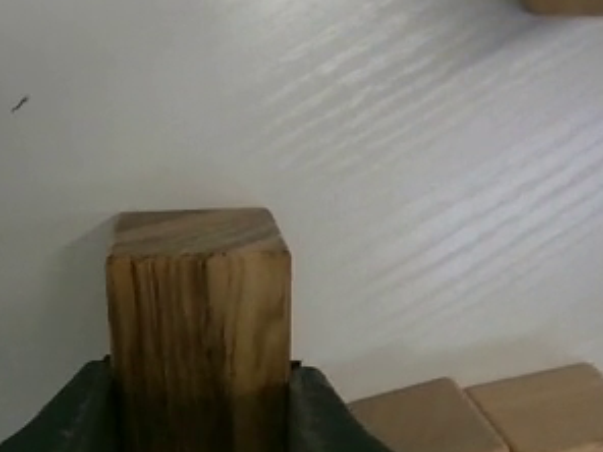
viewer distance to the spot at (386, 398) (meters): 0.166
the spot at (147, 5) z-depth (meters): 0.140
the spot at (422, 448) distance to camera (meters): 0.147
